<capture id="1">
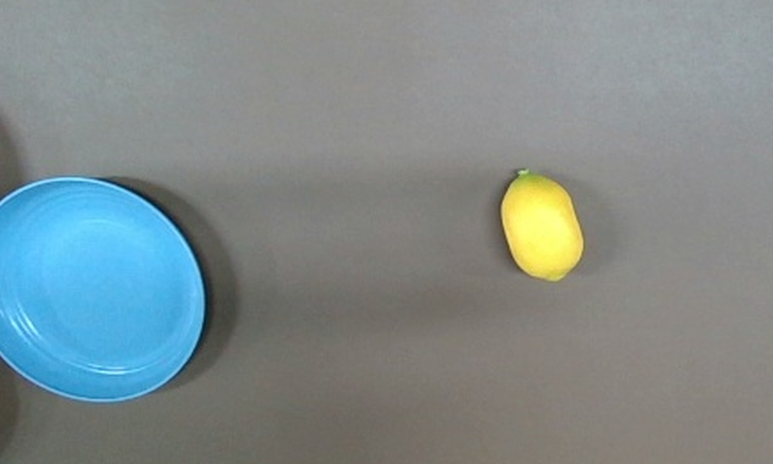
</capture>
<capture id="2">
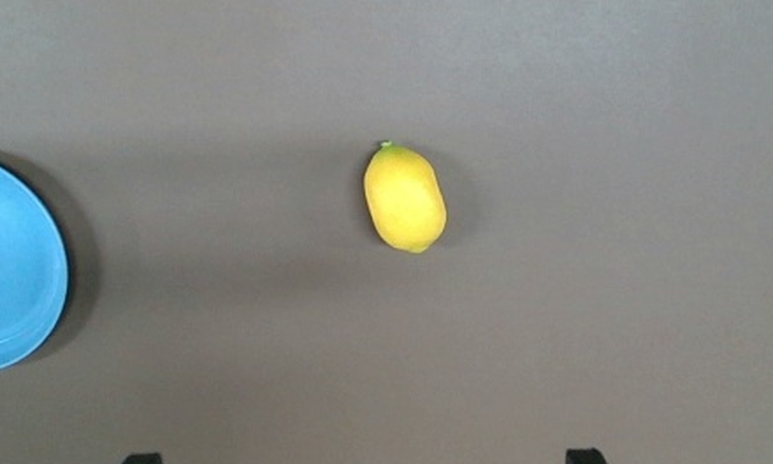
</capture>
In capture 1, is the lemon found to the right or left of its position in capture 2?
Right
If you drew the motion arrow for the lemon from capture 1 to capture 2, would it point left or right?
Left
